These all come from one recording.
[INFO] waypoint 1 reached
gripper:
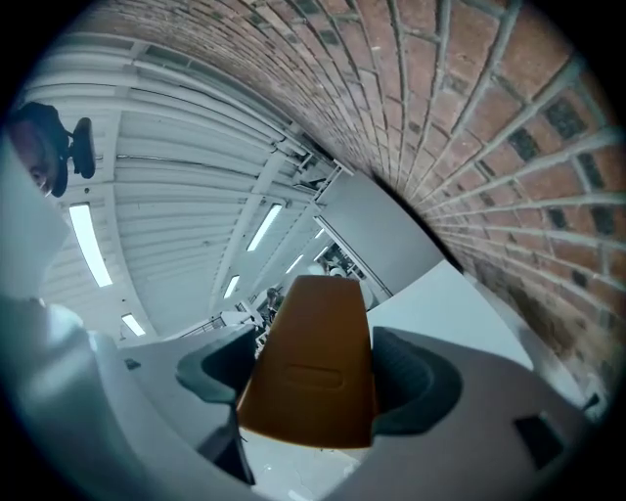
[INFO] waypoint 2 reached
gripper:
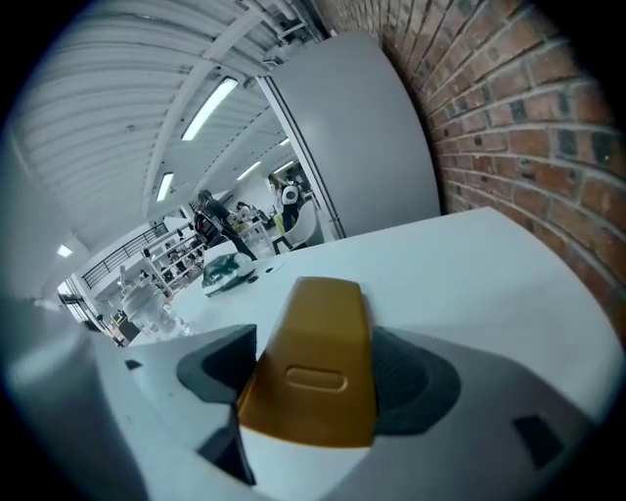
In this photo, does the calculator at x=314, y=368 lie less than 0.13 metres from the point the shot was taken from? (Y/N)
Y.

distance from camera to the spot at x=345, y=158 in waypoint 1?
About 1.4 metres.

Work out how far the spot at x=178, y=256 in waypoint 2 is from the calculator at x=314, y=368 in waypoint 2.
Estimated: 5.2 metres.

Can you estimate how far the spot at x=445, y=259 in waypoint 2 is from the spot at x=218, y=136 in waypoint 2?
Best guess: 4.1 metres.

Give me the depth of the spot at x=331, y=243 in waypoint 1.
6.1 metres or so.

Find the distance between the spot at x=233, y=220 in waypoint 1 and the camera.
About 2.5 metres from the camera.

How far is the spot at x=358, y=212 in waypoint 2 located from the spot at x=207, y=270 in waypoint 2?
About 0.7 metres, straight-line.

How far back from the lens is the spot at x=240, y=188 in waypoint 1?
I'd say 2.1 metres.

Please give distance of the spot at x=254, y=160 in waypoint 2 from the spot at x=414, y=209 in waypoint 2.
I'd say 5.3 metres.

